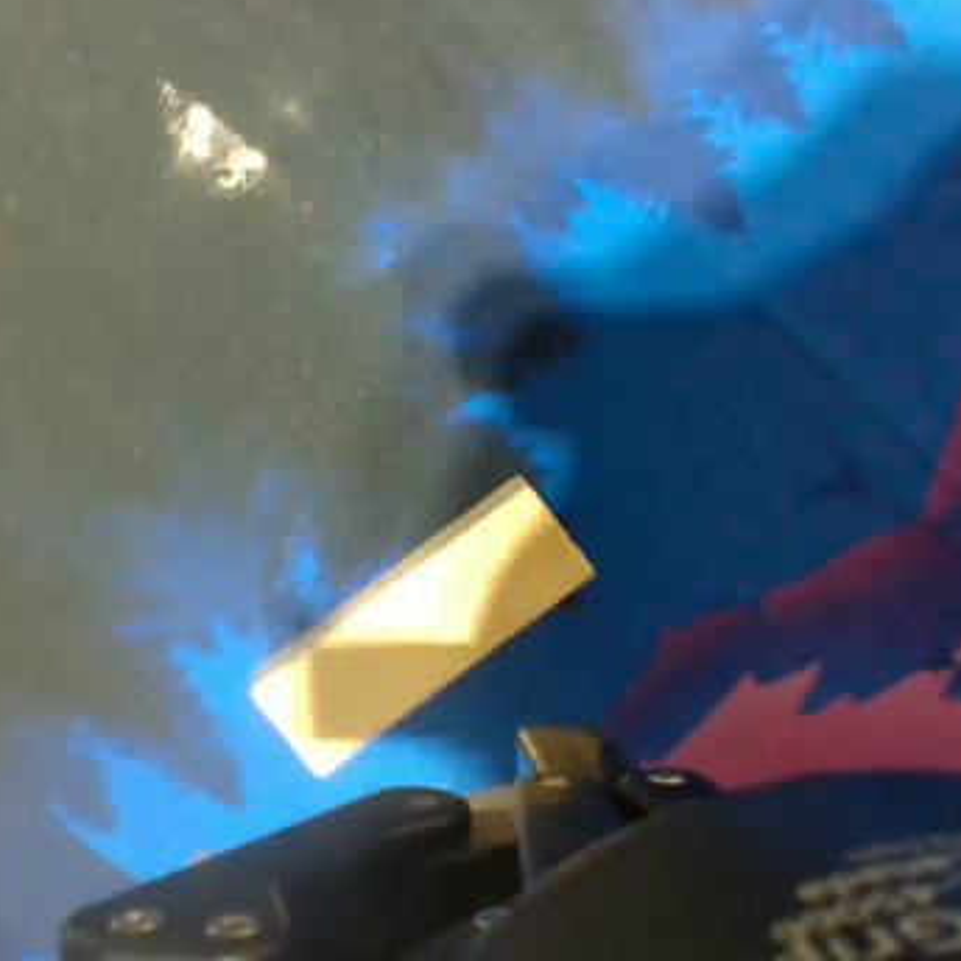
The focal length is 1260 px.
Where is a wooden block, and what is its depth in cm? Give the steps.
Pixel: (498, 568)
Endpoints: (280, 730), (558, 524)
Span in the image = sqrt((558 - 280)^2 + (730 - 524)^2) = 346 px
Actual span: about 7.9 cm
Distance = focal length * actual span / span in the image = 1260 * 7.9 / 346 = 28.8 cm
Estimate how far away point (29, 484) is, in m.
0.280
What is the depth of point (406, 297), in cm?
27.3
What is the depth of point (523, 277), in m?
0.273
